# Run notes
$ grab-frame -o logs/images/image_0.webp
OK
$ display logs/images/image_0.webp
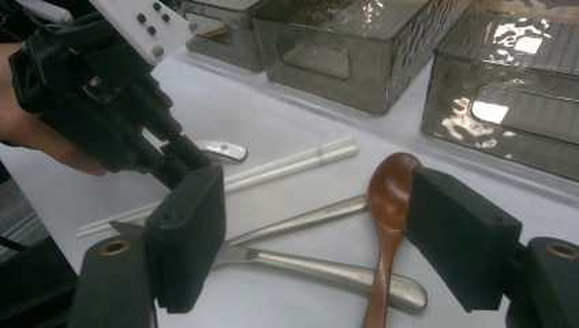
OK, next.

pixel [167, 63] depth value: 0.424 meters
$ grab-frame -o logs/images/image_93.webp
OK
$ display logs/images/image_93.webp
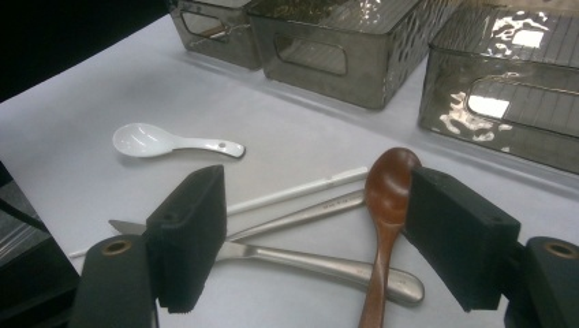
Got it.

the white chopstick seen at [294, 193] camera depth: 0.238 meters
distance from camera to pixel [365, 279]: 0.182 meters
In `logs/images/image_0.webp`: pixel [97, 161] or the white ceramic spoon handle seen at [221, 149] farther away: the white ceramic spoon handle seen at [221, 149]
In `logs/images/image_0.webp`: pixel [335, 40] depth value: 0.251 meters
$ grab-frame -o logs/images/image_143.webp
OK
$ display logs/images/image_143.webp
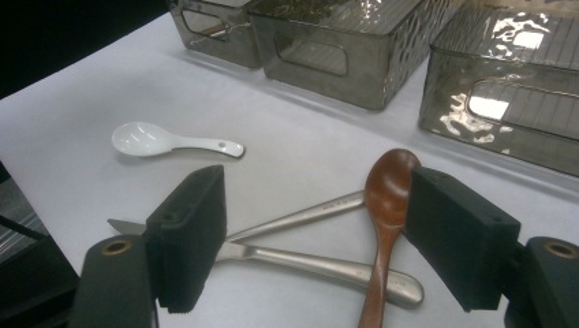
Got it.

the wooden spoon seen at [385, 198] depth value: 0.204 meters
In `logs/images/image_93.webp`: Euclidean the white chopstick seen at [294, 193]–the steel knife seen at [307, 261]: 0.060 meters
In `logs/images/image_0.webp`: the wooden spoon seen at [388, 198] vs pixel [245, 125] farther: pixel [245, 125]
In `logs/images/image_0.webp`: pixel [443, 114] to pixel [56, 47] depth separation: 0.079 meters
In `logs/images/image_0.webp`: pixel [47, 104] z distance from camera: 0.156 meters
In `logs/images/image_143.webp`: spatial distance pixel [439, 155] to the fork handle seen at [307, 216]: 0.118 meters
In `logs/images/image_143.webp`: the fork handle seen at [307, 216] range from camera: 0.219 meters
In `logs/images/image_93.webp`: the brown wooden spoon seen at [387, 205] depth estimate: 0.201 meters
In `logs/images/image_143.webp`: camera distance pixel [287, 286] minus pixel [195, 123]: -0.127 meters
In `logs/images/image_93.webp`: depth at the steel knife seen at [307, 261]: 0.194 meters
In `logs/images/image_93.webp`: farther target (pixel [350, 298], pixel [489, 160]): pixel [489, 160]
